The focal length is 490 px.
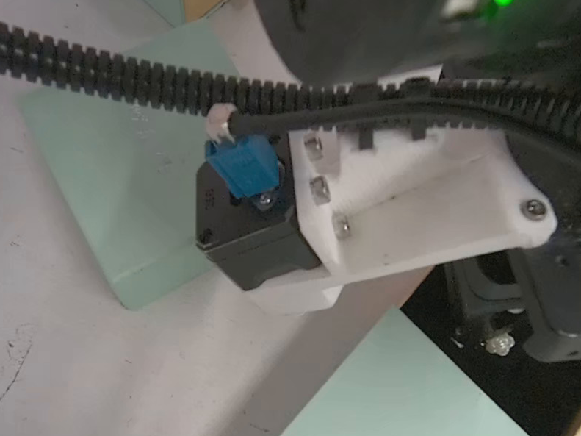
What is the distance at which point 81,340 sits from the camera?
203 millimetres

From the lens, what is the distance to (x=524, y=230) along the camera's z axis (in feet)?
0.393

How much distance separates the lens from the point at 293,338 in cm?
21.9

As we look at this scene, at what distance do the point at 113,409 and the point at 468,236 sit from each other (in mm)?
154

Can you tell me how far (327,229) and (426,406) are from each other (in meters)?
0.097

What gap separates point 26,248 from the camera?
213mm

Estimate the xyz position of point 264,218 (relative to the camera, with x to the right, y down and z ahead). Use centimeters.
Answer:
(-0.7, 0.1, 12.8)

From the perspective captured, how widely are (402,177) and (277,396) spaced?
4.62 inches

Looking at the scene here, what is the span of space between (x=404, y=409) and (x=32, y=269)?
6.56 inches

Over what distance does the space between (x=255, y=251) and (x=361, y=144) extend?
38 mm

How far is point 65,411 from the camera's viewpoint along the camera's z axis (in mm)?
191

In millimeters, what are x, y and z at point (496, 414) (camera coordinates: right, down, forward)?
(80, 73, 192)

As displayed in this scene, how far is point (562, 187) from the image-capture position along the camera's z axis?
12.4 centimetres

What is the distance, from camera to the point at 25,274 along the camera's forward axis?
0.209 m

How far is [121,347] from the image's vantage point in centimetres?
20.5

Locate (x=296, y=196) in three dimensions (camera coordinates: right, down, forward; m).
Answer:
(0.001, -0.004, 0.128)

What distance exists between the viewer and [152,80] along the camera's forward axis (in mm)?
113
